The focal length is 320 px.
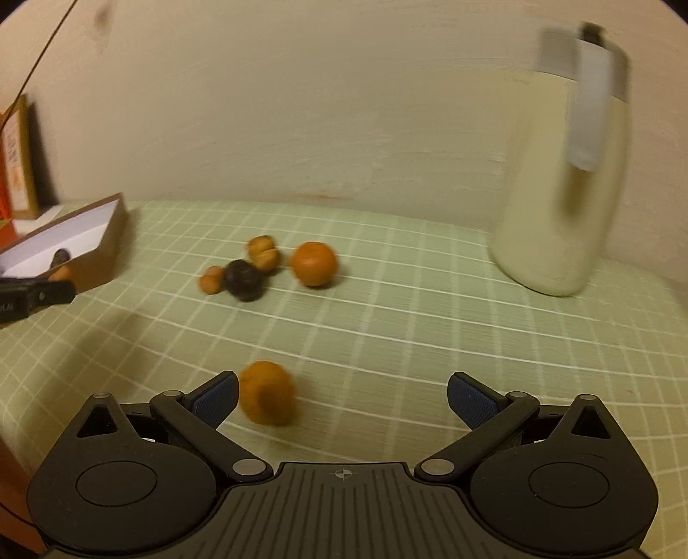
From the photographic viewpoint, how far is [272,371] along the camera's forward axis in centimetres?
18.9

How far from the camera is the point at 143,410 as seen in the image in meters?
0.080

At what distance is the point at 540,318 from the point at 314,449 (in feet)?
0.778

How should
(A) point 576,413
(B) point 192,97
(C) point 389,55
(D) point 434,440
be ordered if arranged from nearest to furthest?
1. (A) point 576,413
2. (D) point 434,440
3. (C) point 389,55
4. (B) point 192,97

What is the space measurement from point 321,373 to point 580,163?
0.817 ft

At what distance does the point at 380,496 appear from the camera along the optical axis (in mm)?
50

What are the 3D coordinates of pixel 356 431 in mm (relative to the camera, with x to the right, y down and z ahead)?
(11, 86, 197)

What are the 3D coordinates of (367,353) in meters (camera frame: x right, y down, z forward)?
(0.022, 0.042, 0.246)

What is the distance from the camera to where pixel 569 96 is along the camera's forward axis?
17.4cm

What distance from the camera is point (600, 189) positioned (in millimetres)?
202

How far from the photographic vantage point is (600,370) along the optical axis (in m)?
0.215

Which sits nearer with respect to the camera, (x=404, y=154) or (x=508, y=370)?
(x=508, y=370)

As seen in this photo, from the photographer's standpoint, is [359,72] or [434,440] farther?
[359,72]

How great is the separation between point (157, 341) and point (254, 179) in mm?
304

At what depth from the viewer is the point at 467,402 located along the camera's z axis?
0.374 feet

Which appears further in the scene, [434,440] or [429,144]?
[429,144]

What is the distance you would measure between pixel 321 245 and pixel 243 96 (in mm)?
278

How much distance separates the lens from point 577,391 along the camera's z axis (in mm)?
204

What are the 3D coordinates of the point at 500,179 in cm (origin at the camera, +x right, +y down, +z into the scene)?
(20.9, -15.5, 36.2)

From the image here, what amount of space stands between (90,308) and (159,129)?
1.096ft

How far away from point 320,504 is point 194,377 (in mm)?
211

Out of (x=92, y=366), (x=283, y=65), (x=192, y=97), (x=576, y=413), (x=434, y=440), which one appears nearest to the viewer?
(x=576, y=413)

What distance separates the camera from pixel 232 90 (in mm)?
371
